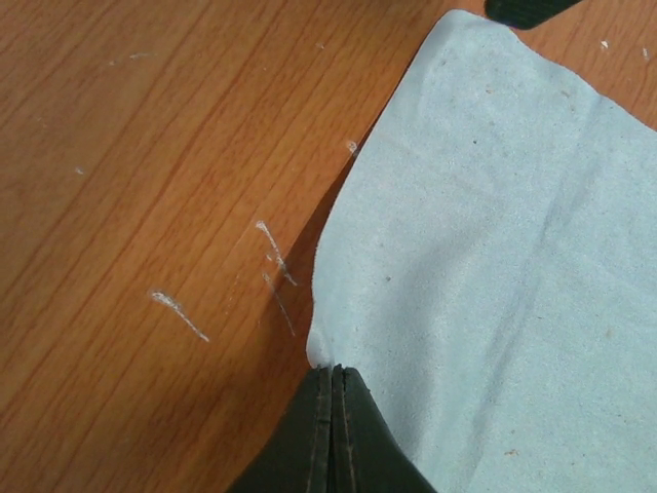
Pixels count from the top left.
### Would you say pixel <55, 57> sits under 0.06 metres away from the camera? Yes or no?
no

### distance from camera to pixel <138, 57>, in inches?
4.4 inches

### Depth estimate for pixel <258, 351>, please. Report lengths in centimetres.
10.7 centimetres

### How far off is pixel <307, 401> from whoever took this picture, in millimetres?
75 millimetres

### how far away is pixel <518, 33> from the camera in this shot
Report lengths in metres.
0.133 metres

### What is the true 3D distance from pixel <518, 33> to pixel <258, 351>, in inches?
5.2 inches

